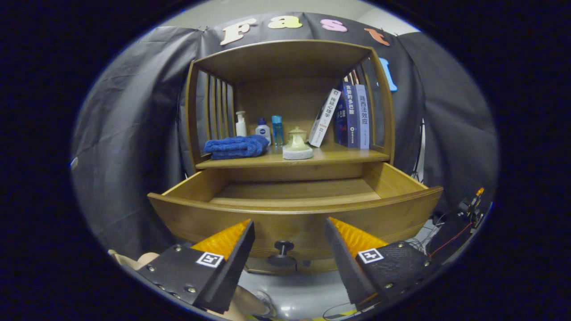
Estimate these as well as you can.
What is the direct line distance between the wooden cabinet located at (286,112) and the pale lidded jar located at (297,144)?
37.1 centimeters

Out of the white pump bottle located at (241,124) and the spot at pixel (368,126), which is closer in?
the spot at pixel (368,126)

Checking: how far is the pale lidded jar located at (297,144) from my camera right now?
34.5 centimeters

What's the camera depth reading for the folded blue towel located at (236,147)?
38.1 centimeters

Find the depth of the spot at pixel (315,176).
47.4 centimeters

